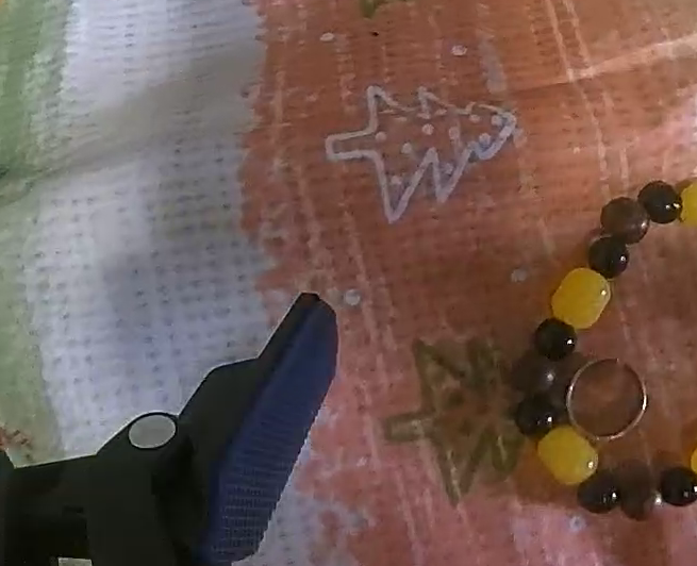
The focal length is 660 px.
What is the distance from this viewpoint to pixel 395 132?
0.482 ft

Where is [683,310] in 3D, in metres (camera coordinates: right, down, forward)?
(0.078, 0.009, 0.141)

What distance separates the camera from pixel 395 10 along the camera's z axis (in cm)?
16.6

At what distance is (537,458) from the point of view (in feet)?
0.469

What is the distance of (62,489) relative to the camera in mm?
83

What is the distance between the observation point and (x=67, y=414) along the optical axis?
160 millimetres

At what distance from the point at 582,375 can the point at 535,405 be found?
1.3cm

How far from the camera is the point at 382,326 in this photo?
15.2 centimetres

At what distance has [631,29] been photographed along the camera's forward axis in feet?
0.475

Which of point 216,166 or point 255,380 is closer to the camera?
point 255,380

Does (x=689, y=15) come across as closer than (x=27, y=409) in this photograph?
Yes

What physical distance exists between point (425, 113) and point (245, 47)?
0.195 ft

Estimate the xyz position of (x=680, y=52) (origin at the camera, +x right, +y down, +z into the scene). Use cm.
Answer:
(8.1, -5.6, 13.9)

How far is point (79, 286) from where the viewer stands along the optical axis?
159 mm

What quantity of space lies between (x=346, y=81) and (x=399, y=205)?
0.121 ft

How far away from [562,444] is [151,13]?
0.534 ft

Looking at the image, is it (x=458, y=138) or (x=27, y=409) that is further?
(x=27, y=409)
